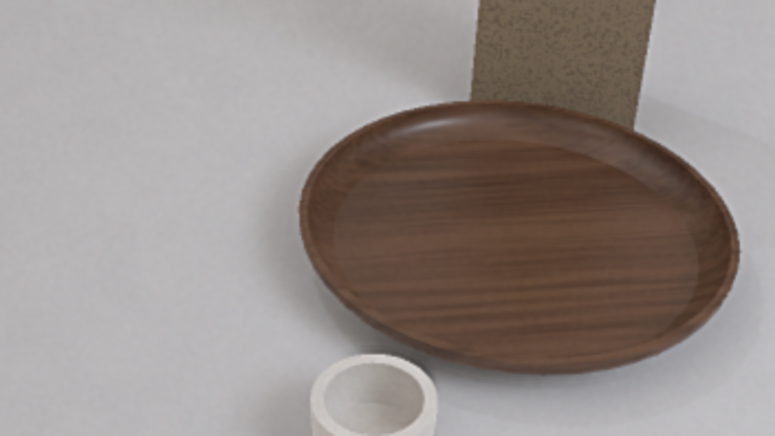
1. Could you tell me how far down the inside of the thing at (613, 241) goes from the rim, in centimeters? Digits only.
1
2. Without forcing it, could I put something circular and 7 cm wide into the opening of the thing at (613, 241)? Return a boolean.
true
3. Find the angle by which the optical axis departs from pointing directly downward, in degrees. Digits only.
54
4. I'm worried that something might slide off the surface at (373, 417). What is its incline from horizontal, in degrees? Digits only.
0
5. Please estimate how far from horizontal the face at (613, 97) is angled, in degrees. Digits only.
90
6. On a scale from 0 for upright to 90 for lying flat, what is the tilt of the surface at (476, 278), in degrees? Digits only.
90
